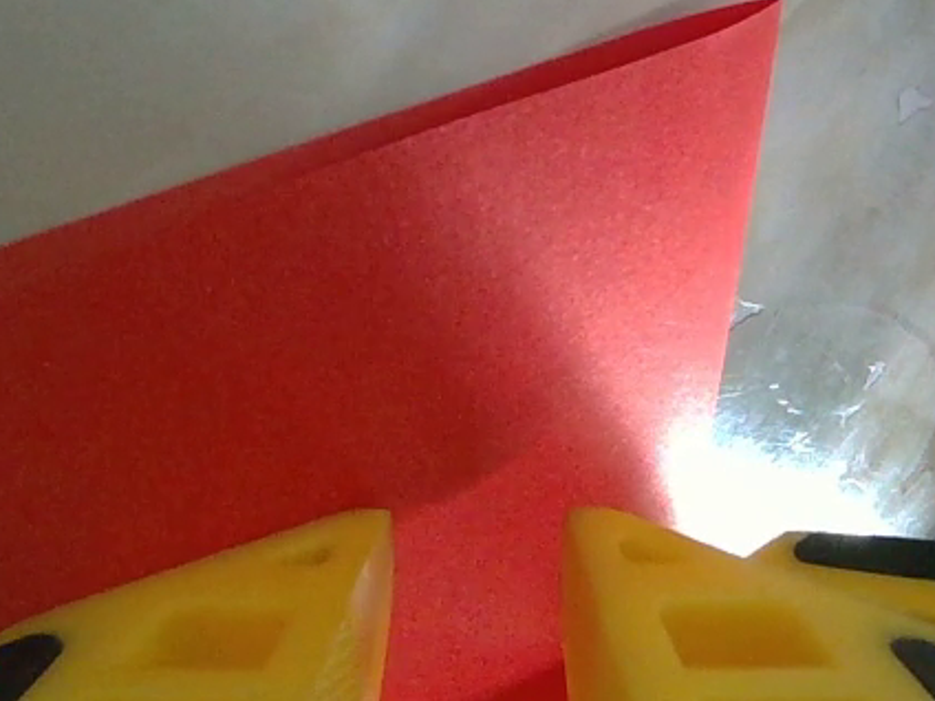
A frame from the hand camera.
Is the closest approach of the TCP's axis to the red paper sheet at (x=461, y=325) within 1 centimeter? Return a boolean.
false
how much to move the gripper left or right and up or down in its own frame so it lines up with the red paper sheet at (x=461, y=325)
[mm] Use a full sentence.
The in-plane displacement from the gripper axis to the red paper sheet at (x=461, y=325) amounts to 1 millimeter to the left and 25 millimeters up.
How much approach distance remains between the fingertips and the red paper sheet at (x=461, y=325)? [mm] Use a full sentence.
For the fingertips to be even with the red paper sheet at (x=461, y=325), the arm must advance 6 millimeters.
